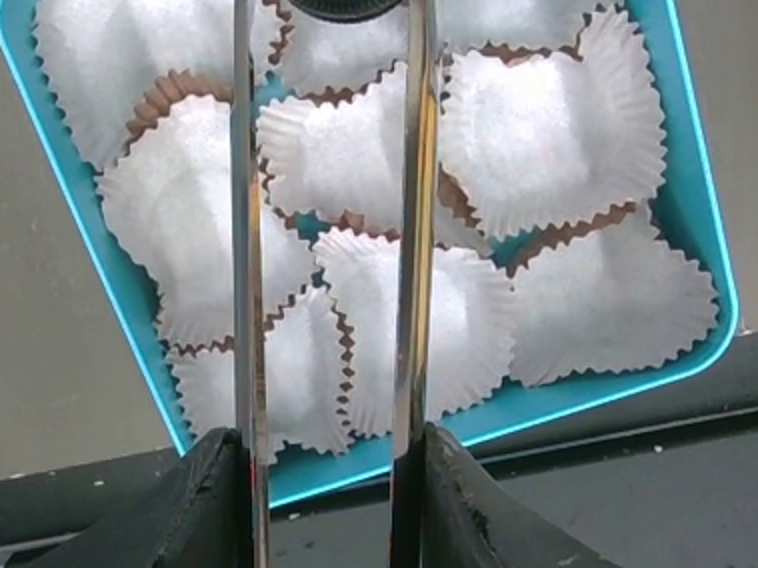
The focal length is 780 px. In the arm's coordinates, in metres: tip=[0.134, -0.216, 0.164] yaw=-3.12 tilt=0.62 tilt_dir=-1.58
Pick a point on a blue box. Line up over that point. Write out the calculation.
Blue box: at (689, 203)
Where the gripper would land: (325, 312)
Offset right in the image: about 0.114 m
Offset up in the image: about 0.039 m
Image right, in the arm's axes = (cos(yaw), sin(yaw)) = (cos(-3.12), sin(-3.12)) = (-1.000, -0.022)
Image up, in the arm's axes = (-sin(yaw), cos(yaw)) = (0.022, -1.000)
Move = offset right * image right + offset up * image up = 0.114 * (-1.000, -0.022) + 0.039 * (0.022, -1.000) = (-0.113, -0.042) m
Target = tip + move = (0.134, -0.216) + (-0.113, -0.042) = (0.021, -0.258) m
Distance to move = sqrt((-0.113)^2 + (-0.042)^2) = 0.121 m
Lined up already (within 0.02 m)? 0.121 >= 0.02, so no
